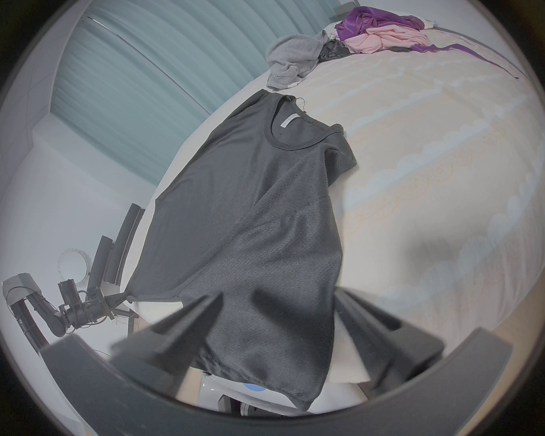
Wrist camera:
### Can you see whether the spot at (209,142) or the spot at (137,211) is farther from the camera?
The spot at (137,211).

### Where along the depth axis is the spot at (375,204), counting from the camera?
Roughly 90mm.

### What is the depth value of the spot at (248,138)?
Roughly 249mm.

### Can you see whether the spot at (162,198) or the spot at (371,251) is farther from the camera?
The spot at (162,198).

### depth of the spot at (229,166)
Roughly 242mm.

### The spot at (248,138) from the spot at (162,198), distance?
Roughly 451mm.

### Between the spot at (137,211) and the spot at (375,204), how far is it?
Roughly 2606mm.

